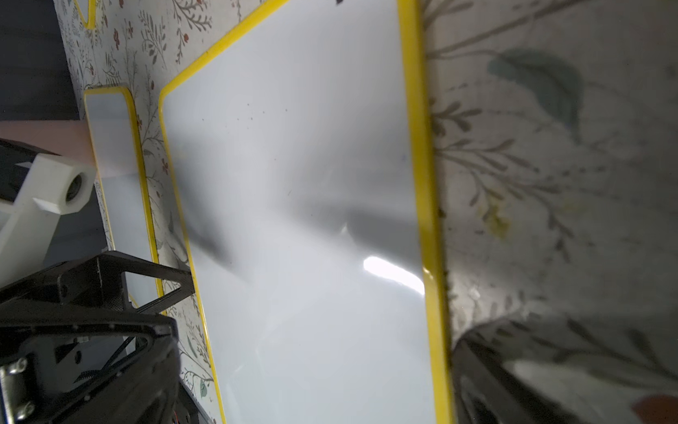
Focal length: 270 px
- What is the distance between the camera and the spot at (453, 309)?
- Close to 0.099m.
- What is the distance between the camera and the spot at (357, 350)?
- Close to 0.132m.
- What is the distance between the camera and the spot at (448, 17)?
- Close to 0.079m.
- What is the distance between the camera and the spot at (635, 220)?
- Close to 0.067m.
